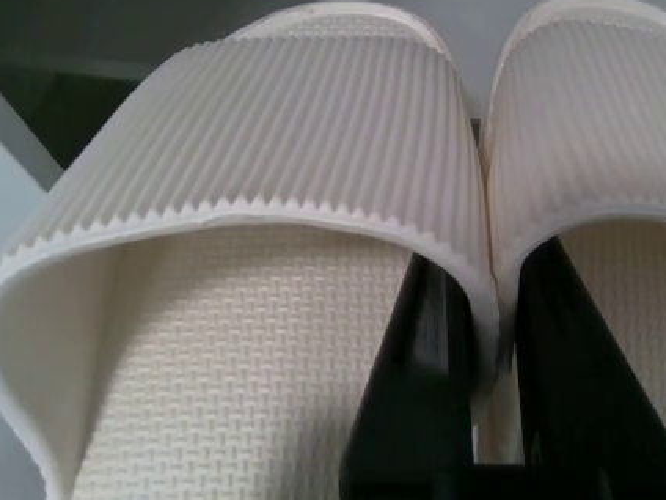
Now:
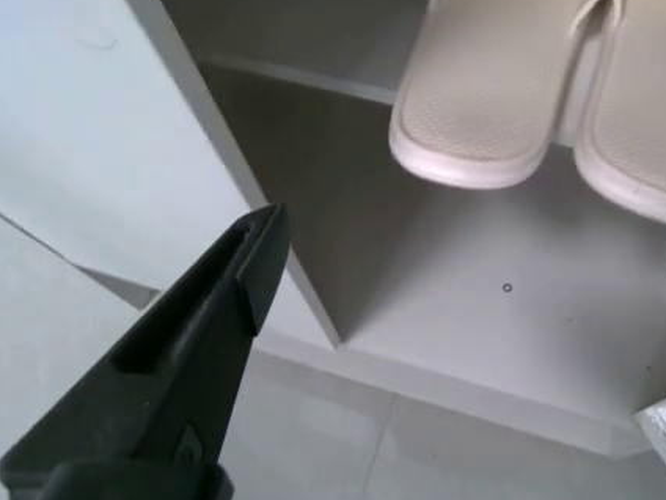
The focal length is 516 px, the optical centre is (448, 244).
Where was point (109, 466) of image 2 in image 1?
on the gripper
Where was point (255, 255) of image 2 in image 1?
on the gripper
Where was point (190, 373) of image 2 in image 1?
on the gripper
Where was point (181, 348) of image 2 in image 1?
on the gripper
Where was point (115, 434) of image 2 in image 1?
on the gripper
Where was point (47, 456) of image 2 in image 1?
on the gripper
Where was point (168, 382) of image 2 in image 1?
on the gripper
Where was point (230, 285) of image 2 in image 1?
on the gripper
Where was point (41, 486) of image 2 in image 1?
on the gripper
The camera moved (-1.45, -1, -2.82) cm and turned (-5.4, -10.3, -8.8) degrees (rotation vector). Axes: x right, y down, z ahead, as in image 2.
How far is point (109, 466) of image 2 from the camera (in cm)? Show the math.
In image 1: it moves with the camera, so can't triangulate
Depth by eye: about 5.9 cm
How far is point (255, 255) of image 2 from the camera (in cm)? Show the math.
In image 1: it moves with the camera, so can't triangulate
Depth by eye: about 10.4 cm
